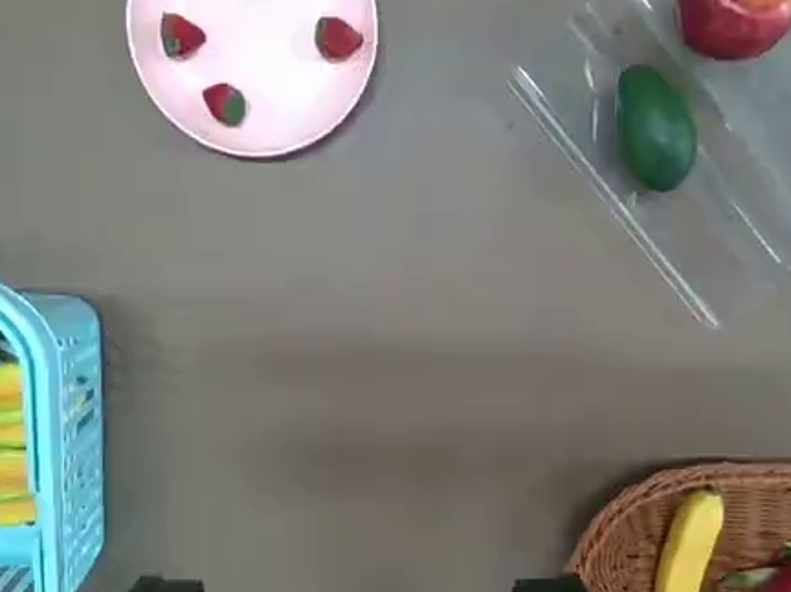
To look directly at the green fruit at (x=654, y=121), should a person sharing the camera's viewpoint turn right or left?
right
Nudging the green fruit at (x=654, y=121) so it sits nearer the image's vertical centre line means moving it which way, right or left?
left
